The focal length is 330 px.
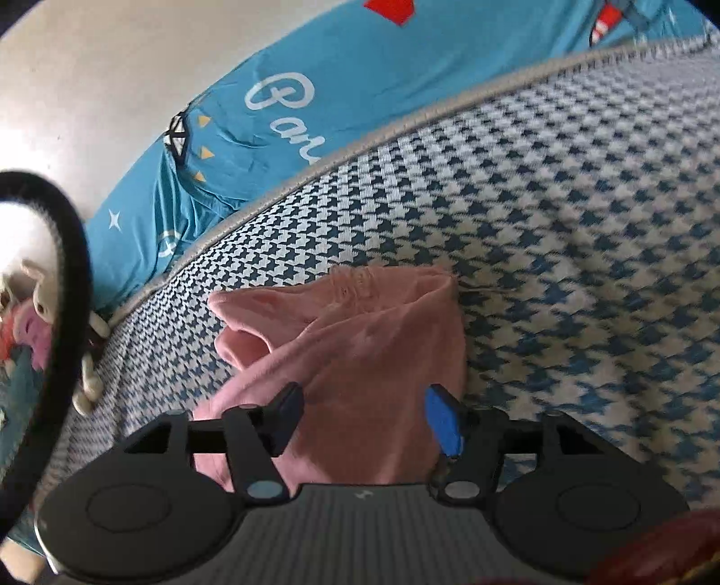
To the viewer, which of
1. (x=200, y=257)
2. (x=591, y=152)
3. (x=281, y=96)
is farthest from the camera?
(x=200, y=257)

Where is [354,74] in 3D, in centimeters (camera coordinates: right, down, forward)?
(-1.0, -27.5, 31.7)

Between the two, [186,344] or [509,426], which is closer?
[509,426]

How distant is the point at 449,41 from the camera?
0.921ft

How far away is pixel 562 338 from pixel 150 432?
189mm

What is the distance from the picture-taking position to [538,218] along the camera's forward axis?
0.201 metres

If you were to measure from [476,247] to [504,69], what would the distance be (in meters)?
0.265

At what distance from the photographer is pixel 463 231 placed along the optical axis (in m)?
0.229

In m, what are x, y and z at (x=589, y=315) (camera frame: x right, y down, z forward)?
(0.127, 0.002, 0.157)

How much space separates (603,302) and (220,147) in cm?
44.5

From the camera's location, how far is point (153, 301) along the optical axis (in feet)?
1.558

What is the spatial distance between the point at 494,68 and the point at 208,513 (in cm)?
44.0

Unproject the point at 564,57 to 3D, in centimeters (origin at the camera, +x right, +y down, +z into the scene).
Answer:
(24.0, -30.2, 25.5)

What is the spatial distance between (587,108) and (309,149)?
322 mm

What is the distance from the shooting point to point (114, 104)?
355 millimetres

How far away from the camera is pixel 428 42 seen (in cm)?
28.6

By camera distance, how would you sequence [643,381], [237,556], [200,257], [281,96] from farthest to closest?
[200,257]
[281,96]
[643,381]
[237,556]

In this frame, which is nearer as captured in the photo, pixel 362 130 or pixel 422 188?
pixel 422 188

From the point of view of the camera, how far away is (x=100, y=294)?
21.45 inches

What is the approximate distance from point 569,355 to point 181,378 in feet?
1.168

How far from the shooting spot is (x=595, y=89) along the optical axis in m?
0.223

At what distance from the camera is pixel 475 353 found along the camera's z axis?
7.34 inches

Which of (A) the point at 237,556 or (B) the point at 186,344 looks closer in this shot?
(A) the point at 237,556
